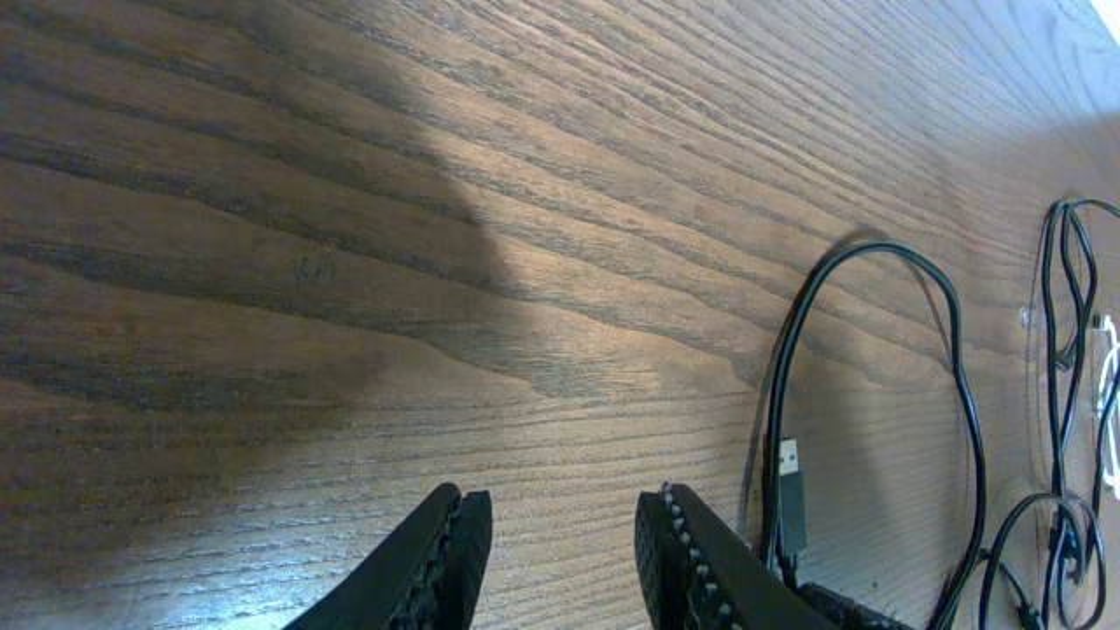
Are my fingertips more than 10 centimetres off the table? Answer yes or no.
no
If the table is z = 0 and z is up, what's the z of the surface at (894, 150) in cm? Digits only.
0.0
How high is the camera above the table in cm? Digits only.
12.1
